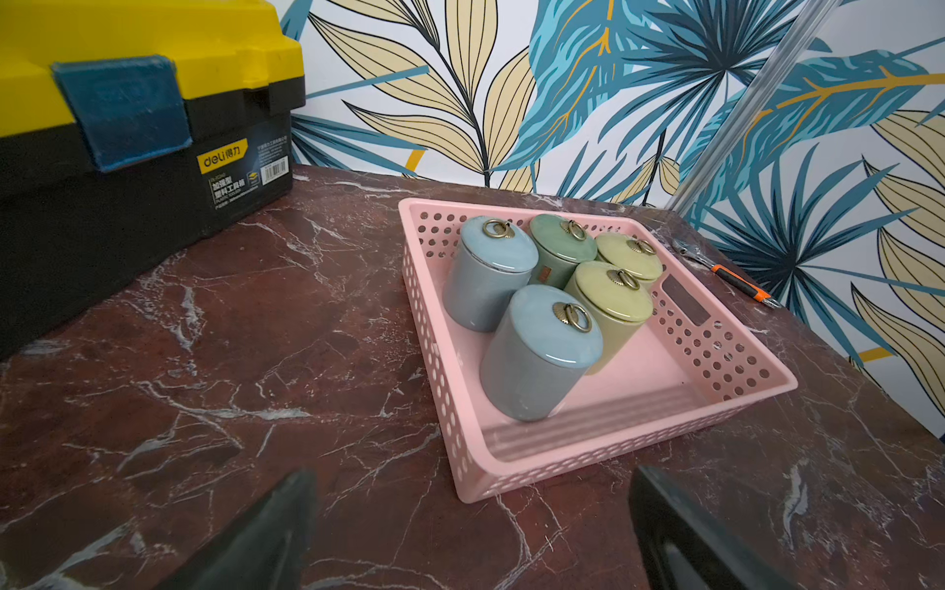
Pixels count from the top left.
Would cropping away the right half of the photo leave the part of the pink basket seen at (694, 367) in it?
no
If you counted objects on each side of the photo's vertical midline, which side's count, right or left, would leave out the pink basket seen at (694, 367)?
left
